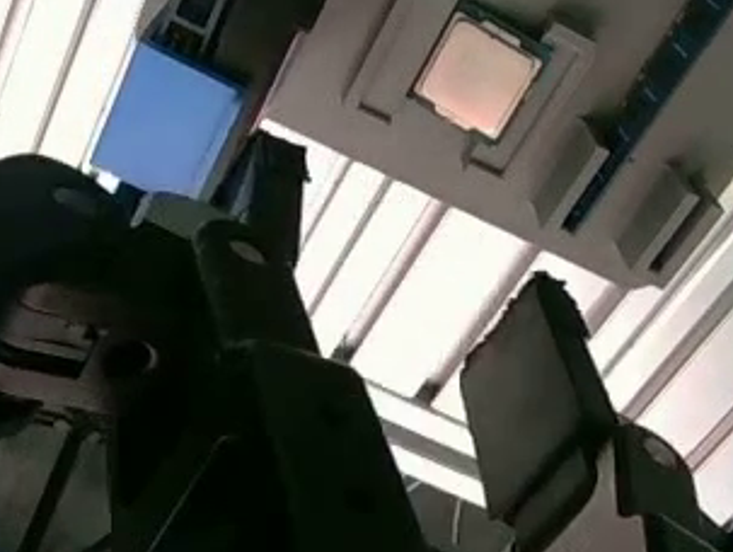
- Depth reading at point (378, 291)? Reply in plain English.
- About 0.380 metres.
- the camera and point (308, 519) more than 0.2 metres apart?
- No
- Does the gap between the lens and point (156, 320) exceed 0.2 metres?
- No
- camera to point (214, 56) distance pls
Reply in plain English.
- I'd estimate 0.173 metres.
